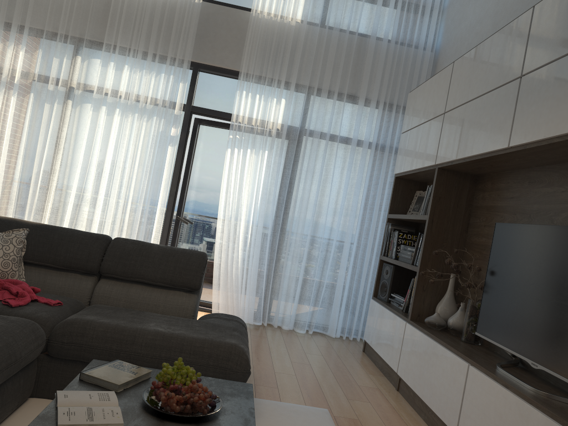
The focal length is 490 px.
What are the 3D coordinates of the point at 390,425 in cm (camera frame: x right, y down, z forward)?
(63, 126, 292)

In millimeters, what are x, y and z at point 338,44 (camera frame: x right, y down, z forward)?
(551, -1721, 5012)

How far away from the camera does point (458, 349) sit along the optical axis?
2884mm

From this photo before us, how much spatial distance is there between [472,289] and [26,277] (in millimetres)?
2927

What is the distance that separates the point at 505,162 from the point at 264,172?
2478 millimetres

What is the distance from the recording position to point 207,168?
5260mm

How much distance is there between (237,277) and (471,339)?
2.22 meters

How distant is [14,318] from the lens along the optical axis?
2252 mm

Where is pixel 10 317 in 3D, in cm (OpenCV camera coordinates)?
(-126, 48, 227)

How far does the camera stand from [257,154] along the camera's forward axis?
4.81 m

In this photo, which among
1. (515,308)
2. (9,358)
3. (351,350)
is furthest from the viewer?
(351,350)

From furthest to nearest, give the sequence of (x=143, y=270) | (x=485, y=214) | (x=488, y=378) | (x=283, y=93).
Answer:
(x=283, y=93) → (x=485, y=214) → (x=143, y=270) → (x=488, y=378)

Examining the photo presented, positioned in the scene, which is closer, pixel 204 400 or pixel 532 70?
pixel 204 400

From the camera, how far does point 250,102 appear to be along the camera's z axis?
481cm

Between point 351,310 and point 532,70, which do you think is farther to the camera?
point 351,310

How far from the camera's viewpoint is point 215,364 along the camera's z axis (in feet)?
8.03

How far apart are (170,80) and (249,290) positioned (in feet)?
7.30

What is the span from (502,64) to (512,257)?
1.14 metres

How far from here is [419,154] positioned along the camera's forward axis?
4.04 m

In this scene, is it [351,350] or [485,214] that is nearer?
[485,214]

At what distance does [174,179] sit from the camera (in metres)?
5.01

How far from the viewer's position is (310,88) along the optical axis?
4.95 metres

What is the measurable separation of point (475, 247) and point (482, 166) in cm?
60
